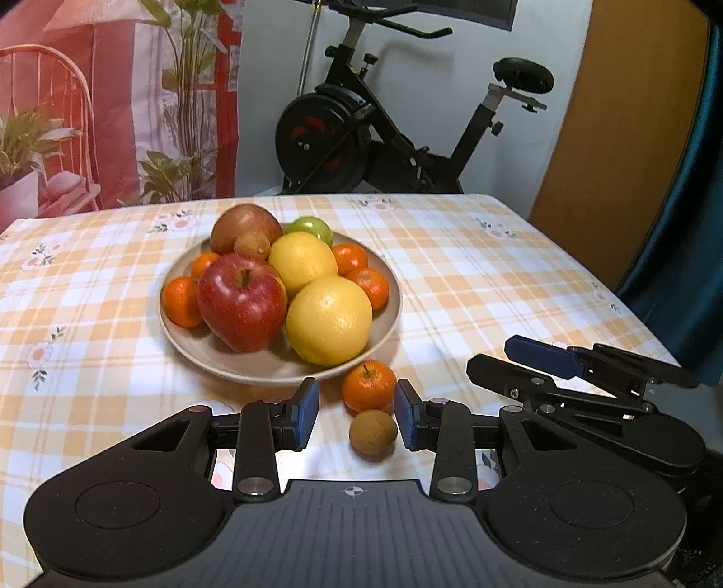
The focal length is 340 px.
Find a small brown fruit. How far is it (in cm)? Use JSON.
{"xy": [373, 431], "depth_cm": 18.2}
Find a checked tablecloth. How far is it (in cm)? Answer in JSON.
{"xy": [474, 281], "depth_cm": 34.8}
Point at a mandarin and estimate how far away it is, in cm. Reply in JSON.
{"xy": [368, 386], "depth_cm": 20.0}
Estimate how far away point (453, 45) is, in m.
1.024
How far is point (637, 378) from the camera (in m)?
0.144
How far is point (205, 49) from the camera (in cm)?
61.1
